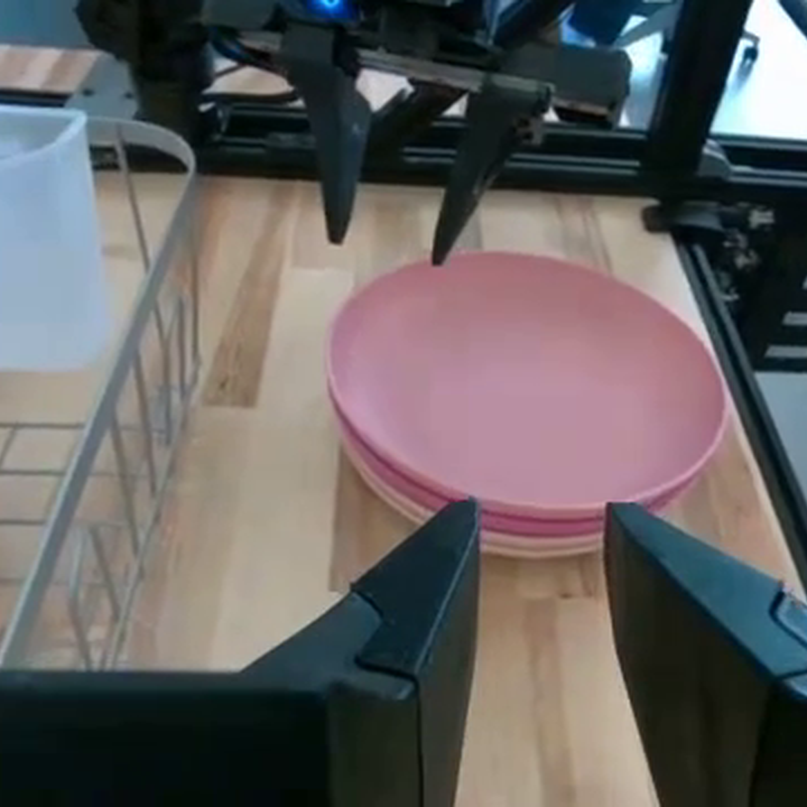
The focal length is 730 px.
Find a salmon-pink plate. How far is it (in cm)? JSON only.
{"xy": [525, 384], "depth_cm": 39.1}
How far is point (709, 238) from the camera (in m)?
0.532
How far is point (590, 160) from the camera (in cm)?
55.5
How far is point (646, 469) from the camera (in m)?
0.347
